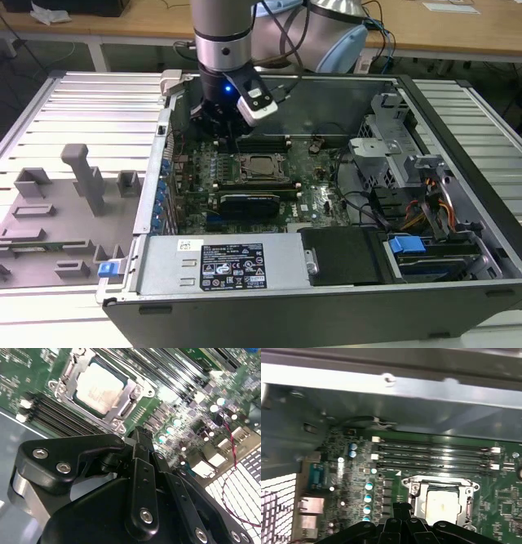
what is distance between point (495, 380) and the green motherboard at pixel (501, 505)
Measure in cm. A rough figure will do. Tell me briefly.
Close to 21 cm.
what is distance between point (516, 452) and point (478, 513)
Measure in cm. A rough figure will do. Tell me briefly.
Close to 10 cm.
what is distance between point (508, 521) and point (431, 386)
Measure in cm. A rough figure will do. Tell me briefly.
Close to 24 cm.
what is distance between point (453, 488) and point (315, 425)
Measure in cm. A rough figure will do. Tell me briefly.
Close to 17 cm.
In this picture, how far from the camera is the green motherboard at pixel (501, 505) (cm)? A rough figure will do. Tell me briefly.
21 cm from the camera.
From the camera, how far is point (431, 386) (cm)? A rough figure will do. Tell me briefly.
About 6 cm.
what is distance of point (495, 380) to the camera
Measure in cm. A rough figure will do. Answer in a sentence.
Its depth is about 6 cm.
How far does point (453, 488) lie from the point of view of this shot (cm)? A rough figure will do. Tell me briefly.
Looks like 20 cm.
